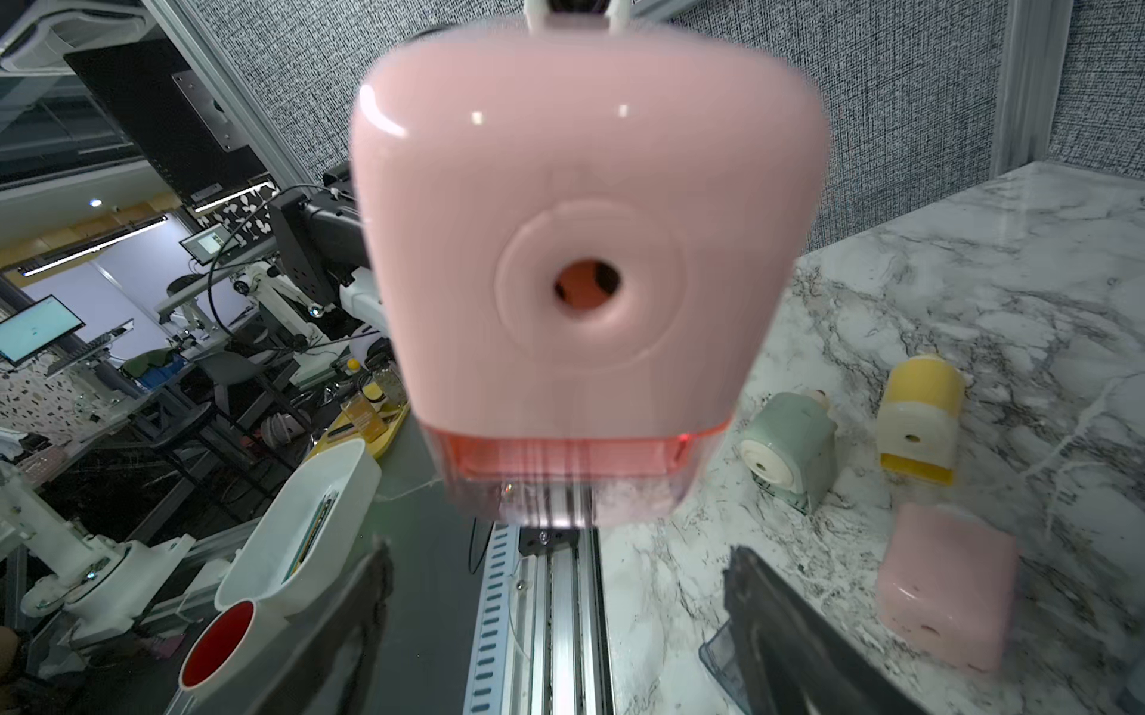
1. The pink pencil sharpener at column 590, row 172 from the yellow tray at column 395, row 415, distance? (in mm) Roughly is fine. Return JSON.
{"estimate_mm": 866}
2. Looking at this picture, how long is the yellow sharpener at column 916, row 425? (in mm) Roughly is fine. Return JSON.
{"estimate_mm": 97}
